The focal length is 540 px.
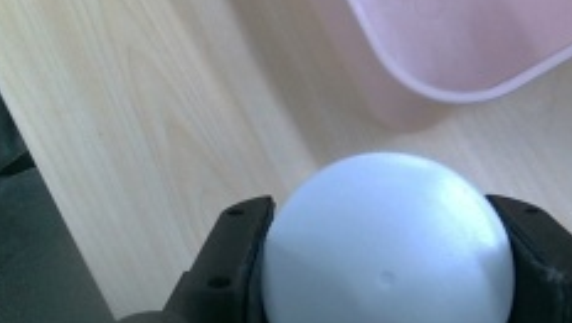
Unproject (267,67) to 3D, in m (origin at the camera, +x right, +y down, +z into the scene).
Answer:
(-0.008, -0.046, 0.272)

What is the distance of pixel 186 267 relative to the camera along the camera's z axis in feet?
0.896

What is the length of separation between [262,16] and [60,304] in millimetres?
228

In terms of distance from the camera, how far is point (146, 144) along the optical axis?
27.9 centimetres

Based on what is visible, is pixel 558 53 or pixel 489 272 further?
pixel 558 53

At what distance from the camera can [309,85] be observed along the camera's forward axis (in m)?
0.269

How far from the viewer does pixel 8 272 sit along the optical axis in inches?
14.15

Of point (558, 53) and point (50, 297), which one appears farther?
point (50, 297)

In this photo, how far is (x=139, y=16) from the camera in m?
0.282

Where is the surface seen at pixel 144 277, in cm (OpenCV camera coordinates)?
(-7.2, 5.9, 27.6)

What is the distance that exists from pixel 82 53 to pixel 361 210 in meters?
0.239

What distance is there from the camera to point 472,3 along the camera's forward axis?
0.851 ft

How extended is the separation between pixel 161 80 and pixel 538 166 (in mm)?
192

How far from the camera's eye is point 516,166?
10.06 inches

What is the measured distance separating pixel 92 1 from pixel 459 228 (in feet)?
0.835

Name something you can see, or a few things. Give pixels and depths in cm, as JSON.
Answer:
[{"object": "ball", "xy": [388, 277], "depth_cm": 8.0}]

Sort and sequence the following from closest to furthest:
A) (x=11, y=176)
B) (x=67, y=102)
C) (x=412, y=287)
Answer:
(x=412, y=287) < (x=67, y=102) < (x=11, y=176)

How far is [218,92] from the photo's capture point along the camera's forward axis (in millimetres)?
275
